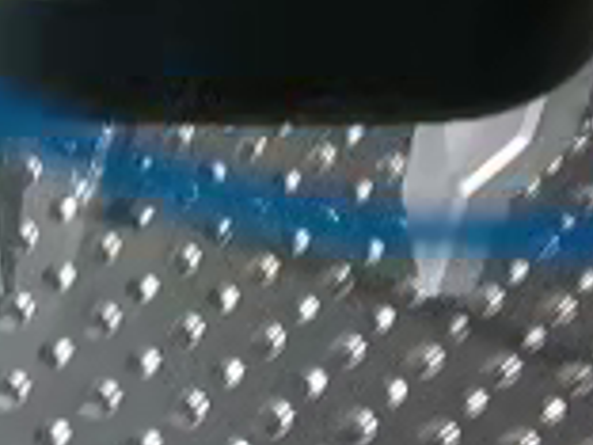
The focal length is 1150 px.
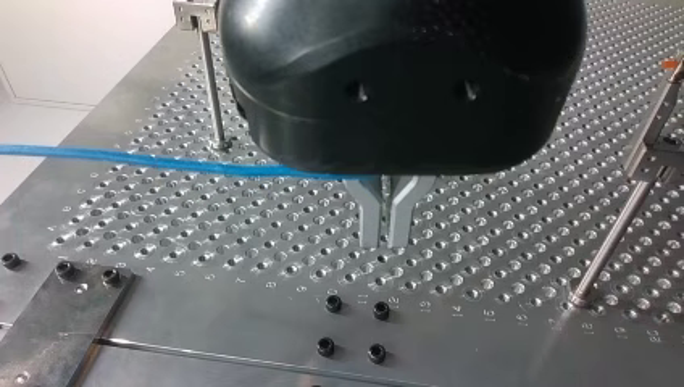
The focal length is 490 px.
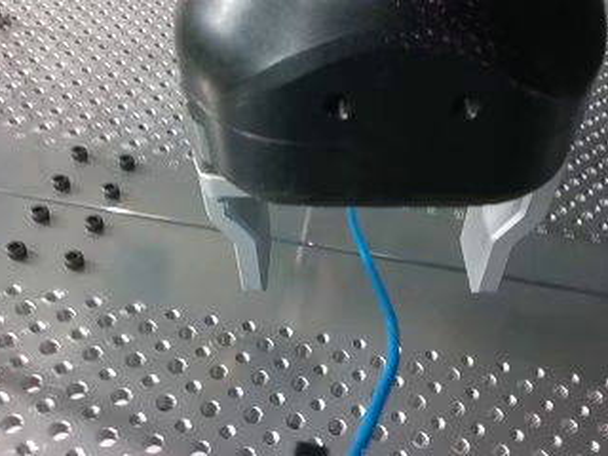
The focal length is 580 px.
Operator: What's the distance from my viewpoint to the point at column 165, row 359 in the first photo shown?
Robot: 26.0 centimetres.
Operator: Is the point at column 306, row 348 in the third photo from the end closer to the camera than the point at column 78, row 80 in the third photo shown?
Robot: Yes.
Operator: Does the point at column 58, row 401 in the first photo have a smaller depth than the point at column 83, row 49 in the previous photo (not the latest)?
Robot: Yes.
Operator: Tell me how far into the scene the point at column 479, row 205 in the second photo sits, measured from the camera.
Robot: 38.8 centimetres.
